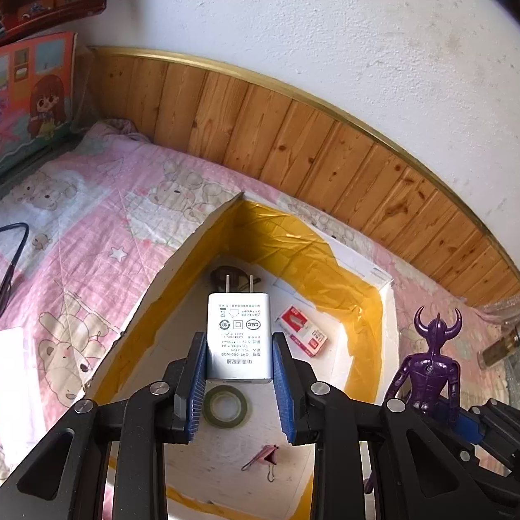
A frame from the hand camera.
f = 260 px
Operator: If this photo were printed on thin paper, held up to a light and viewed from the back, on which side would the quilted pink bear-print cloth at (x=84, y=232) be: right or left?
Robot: right
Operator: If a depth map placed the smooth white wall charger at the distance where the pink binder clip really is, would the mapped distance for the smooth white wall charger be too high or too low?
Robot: too high
